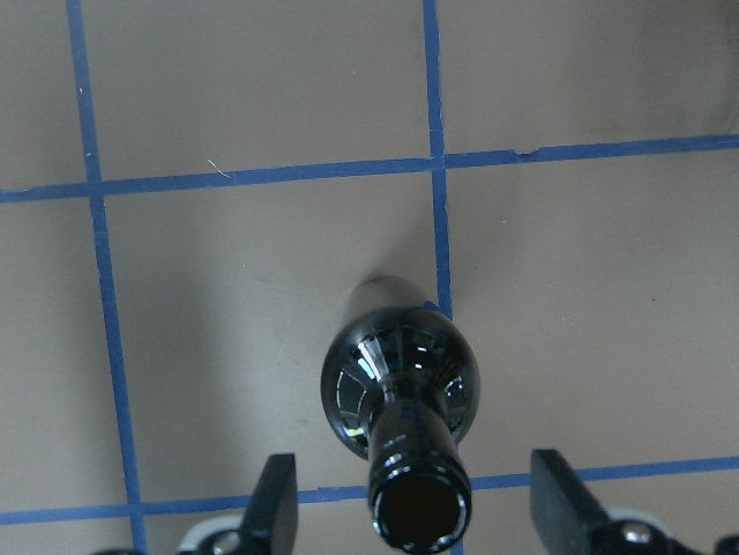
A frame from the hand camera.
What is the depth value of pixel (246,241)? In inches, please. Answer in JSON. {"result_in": 14.9}
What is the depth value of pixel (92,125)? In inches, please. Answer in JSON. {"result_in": 14.5}
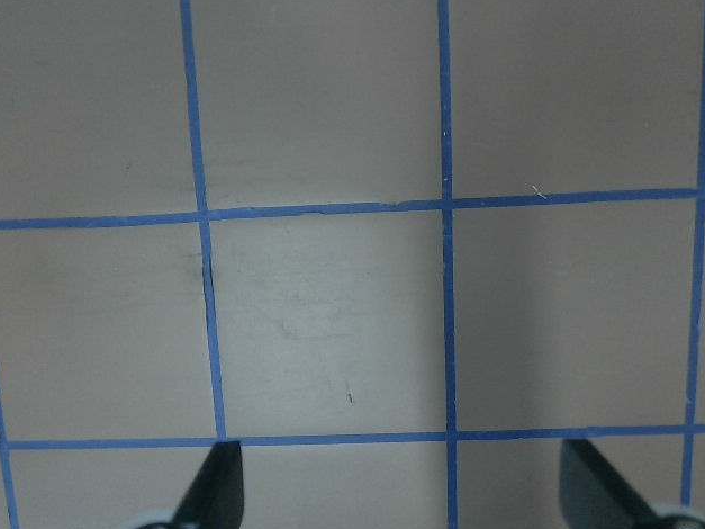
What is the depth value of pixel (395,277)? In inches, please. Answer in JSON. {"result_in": 20.4}
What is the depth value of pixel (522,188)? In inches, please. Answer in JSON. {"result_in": 19.6}
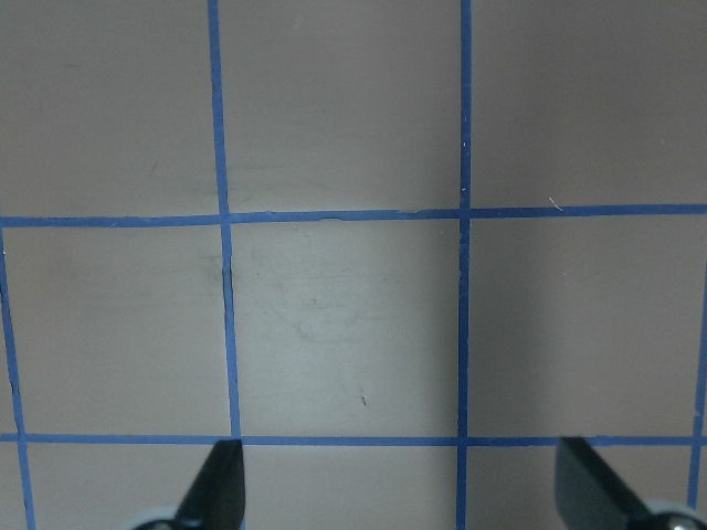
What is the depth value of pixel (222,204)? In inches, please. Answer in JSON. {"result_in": 20.3}
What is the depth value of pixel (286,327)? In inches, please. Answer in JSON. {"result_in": 20.8}
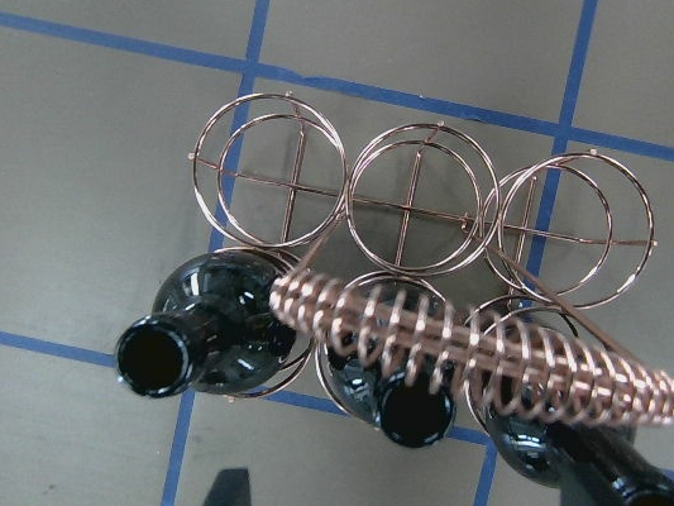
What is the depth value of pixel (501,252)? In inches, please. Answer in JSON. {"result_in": 16.6}
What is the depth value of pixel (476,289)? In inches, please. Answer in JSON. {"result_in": 17.1}
